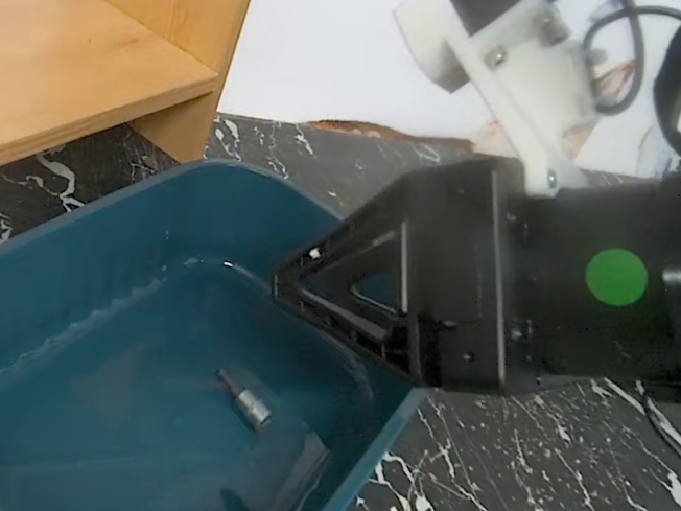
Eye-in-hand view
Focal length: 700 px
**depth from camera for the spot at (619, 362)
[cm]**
Estimated at 22.7 cm.

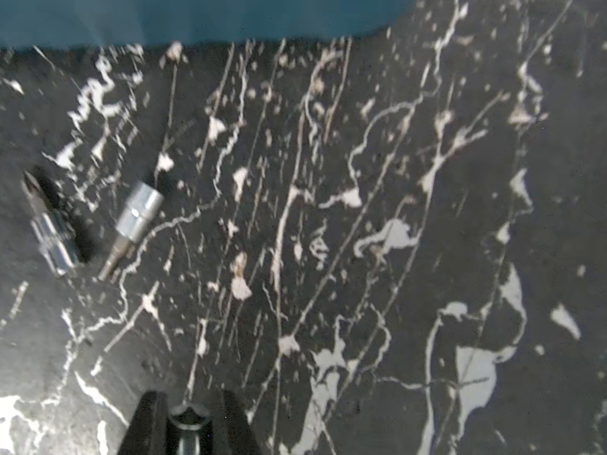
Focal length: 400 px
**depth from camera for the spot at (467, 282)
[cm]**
Estimated at 16.0 cm.

